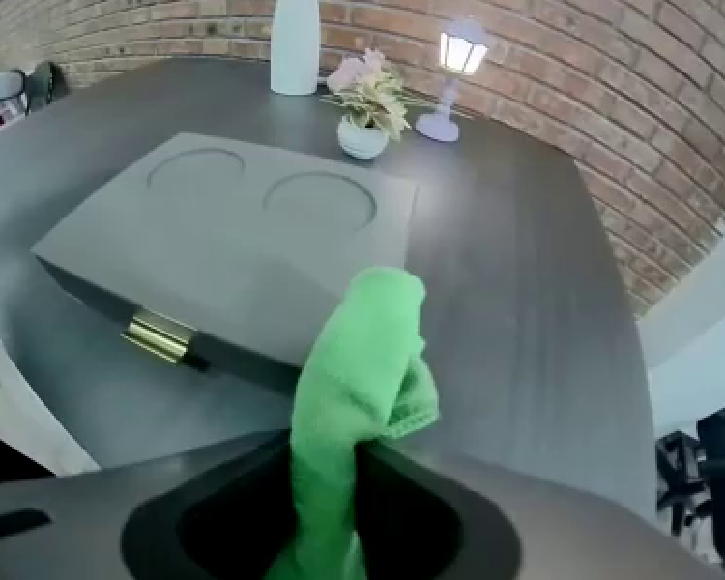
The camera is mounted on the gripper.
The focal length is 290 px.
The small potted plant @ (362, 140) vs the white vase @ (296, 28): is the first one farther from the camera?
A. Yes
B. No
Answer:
B.
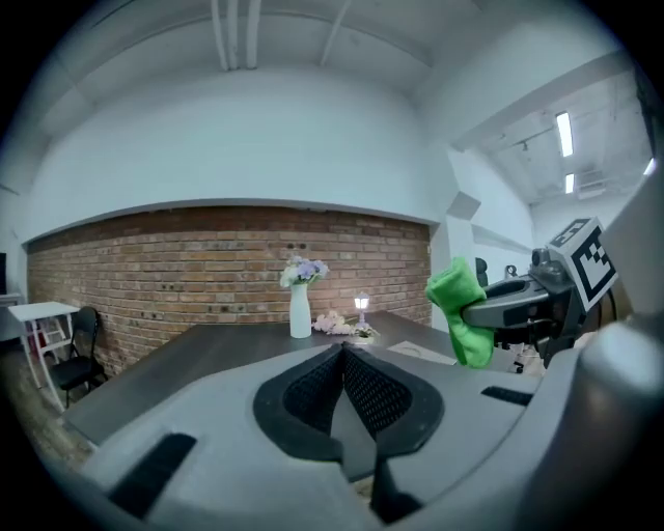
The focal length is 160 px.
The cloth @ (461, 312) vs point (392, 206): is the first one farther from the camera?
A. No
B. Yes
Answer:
A.
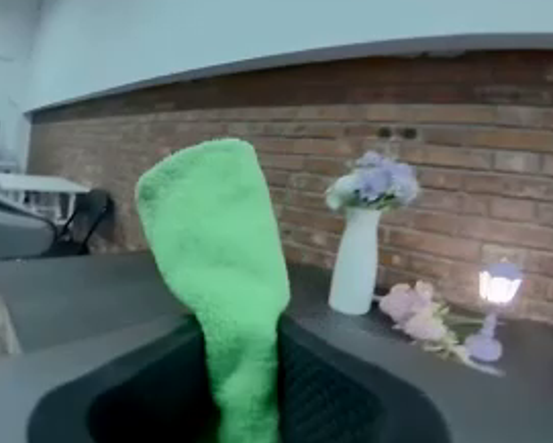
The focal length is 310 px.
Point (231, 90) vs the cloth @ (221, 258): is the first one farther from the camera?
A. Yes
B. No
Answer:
A.
